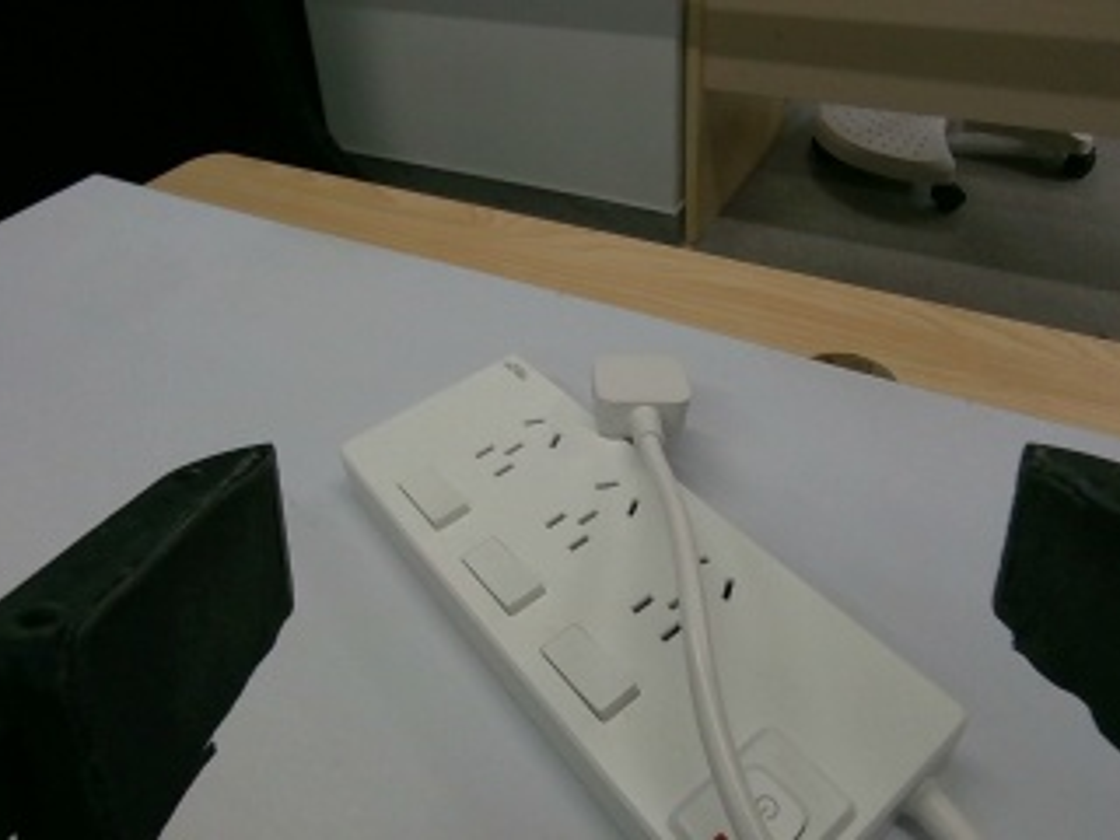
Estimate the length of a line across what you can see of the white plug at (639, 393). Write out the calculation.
Actual span ~ 3.6 cm
Edge pixels: (593, 393), (691, 393)
Span in the image = 691 - 593 = 98 px
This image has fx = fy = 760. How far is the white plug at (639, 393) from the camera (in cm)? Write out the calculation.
Depth = focal length * actual span / span in the image = 760 * 3.6 / 98 = 27.9 cm
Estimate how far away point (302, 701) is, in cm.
24.4
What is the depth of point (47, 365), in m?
0.391
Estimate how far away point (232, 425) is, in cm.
34.5
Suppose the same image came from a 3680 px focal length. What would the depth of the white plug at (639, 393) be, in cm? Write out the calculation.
Depth = focal length * actual span / span in the image = 3680 * 3.6 / 98 = 135.2 cm
